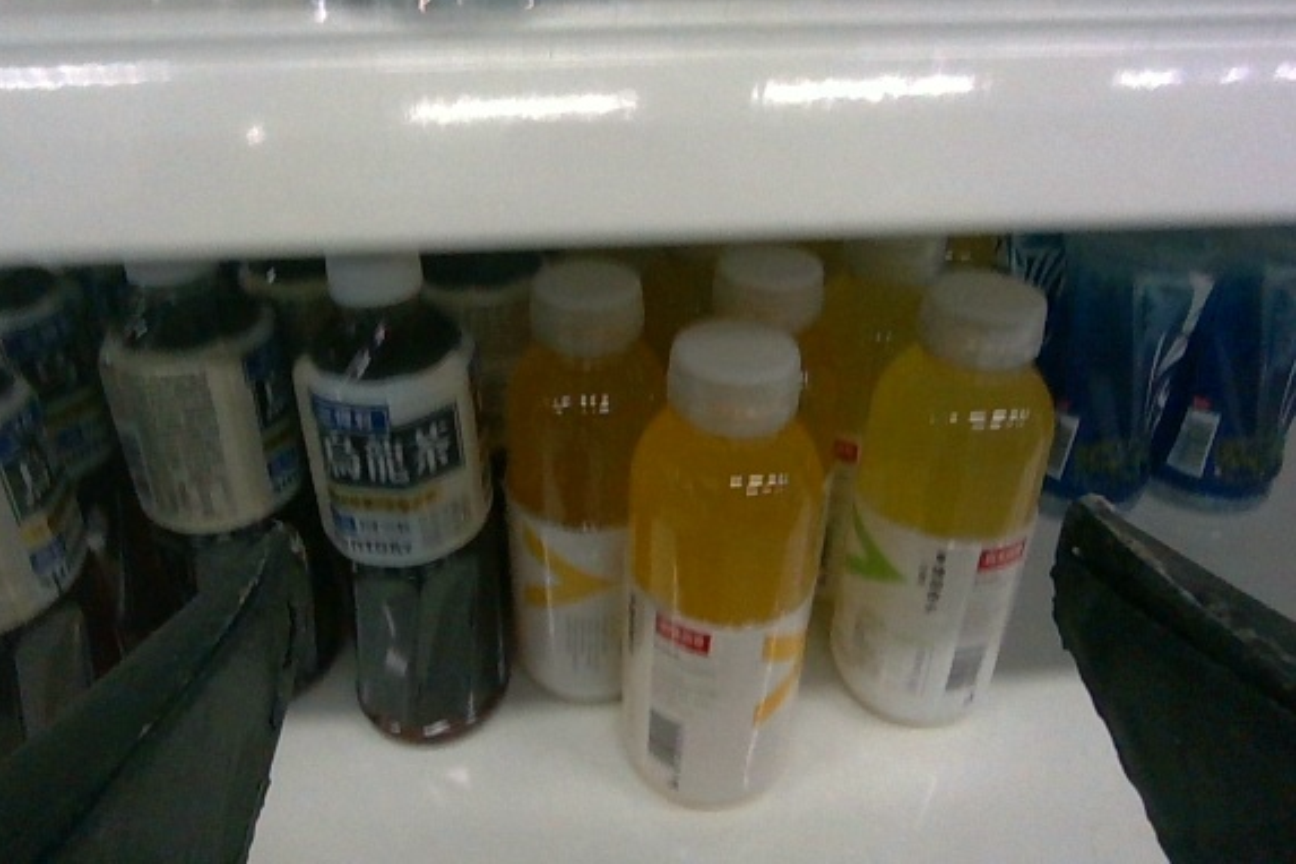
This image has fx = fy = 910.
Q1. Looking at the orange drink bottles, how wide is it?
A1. 64mm

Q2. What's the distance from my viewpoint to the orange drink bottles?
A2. 285mm

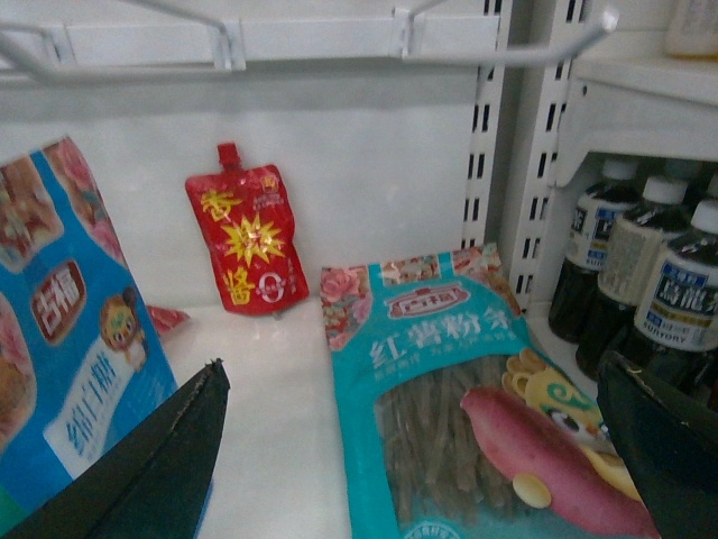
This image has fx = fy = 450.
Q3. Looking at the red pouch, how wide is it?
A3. 90mm

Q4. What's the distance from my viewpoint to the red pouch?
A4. 452mm

